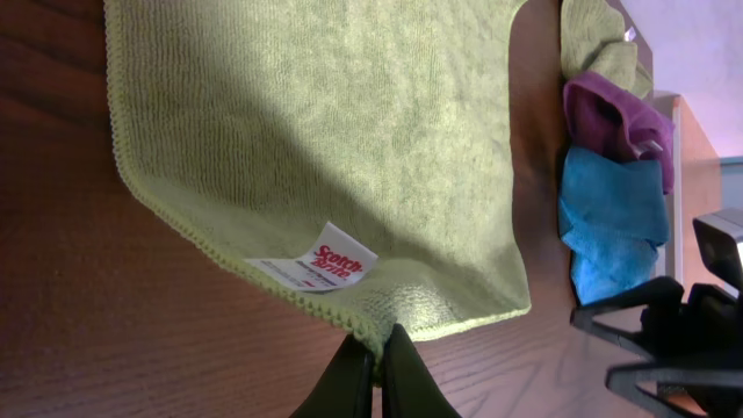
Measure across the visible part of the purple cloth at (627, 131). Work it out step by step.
Actual size: about 13.4 cm
Edges: (563, 96), (671, 155)
Apparent size = sqrt((671 - 563)^2 + (155 - 96)^2) = 123 px
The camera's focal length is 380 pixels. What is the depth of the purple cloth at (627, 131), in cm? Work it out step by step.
Distance = focal length * actual size / apparent size = 380 * 13.4 / 123 = 41.4 cm
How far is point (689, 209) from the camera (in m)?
1.207
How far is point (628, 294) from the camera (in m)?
0.281
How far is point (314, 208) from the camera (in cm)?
19.2
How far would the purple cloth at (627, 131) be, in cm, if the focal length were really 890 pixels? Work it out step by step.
Distance = focal length * actual size / apparent size = 890 * 13.4 / 123 = 97.0 cm
